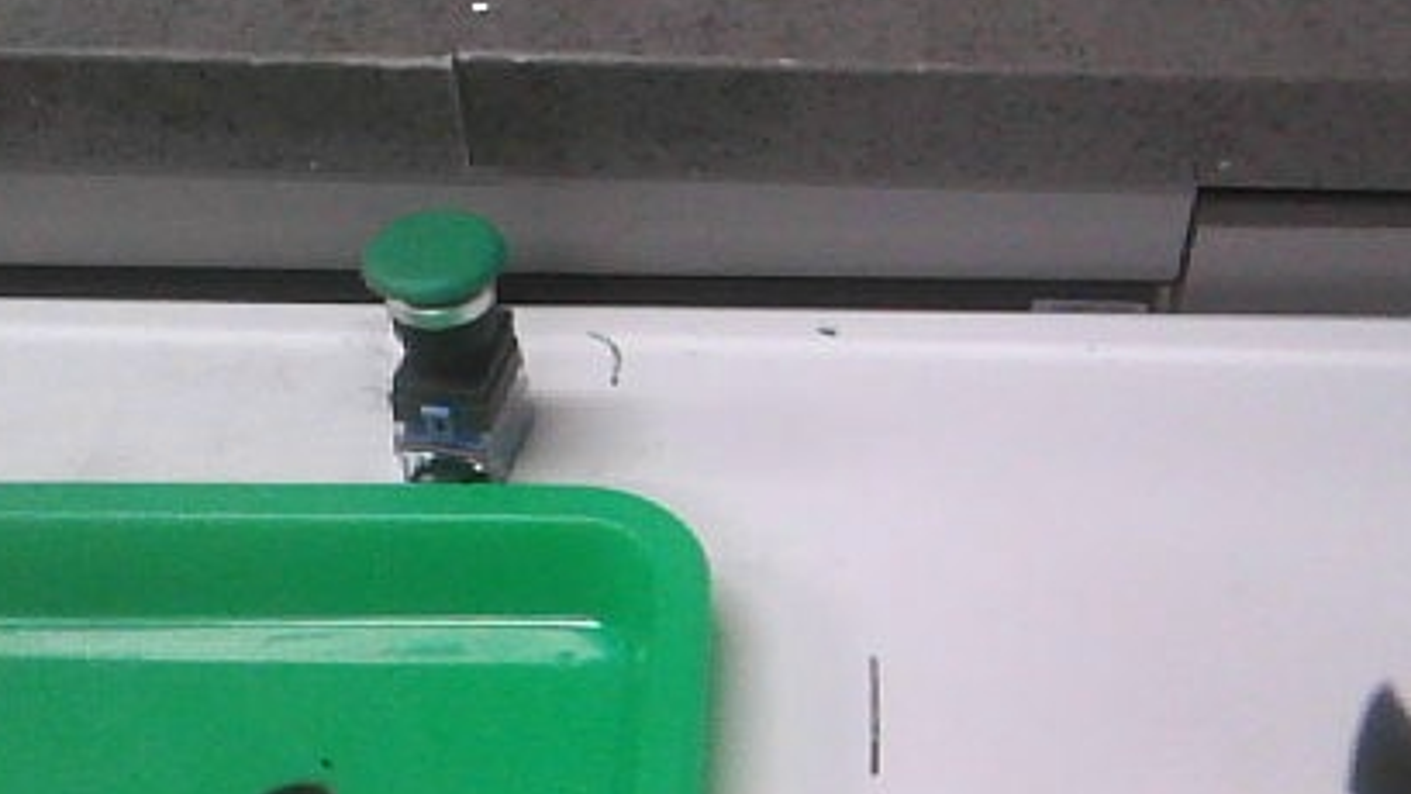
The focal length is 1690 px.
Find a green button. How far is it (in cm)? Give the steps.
Position in the image: (432, 260)
Endpoints: (363, 258), (505, 258)
Size in pixels = 505 - 363 = 142 px
Actual size ≈ 3.8 cm
Distance from the camera = focal length × actual size / size in pixels = 1690 × 3.8 / 142 = 45.2 cm
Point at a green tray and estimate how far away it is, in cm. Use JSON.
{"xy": [25, 692], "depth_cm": 43.9}
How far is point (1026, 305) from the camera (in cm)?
57.5
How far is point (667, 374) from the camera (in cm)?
54.2
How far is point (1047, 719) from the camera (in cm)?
44.1
